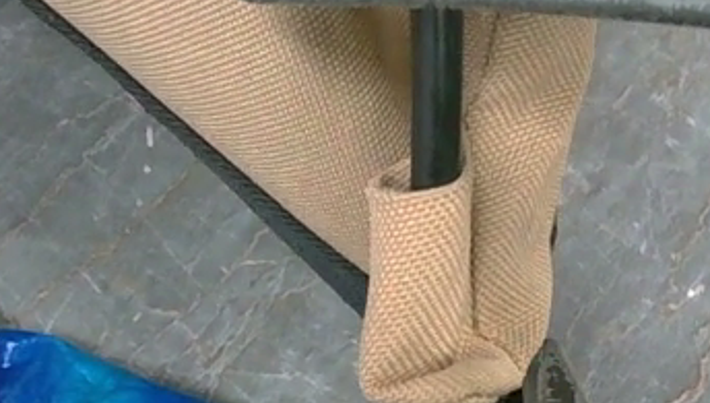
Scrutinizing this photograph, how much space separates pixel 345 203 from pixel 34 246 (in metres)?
0.189

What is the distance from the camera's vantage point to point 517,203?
0.123 metres

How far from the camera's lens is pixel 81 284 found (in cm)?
30.2

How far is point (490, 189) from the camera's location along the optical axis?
0.122 m

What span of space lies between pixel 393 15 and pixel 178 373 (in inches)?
7.17

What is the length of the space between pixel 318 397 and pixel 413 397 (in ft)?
0.536

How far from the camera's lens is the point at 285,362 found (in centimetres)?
28.1

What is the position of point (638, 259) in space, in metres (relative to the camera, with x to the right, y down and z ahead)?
(0.093, 0.019, 0.283)

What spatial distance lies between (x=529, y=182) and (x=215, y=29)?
5.9 cm

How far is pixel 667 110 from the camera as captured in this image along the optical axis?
309 mm

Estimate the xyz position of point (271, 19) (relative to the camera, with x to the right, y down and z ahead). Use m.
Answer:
(-0.012, -0.027, 0.140)

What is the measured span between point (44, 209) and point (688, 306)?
0.213 meters

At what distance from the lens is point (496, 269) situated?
12.1 centimetres

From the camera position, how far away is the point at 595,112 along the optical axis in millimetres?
313

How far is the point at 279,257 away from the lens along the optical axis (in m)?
0.299

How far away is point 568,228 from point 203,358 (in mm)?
123

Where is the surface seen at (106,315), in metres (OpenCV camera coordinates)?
(-0.075, 0.036, 0.296)

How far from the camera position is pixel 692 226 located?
28.6cm
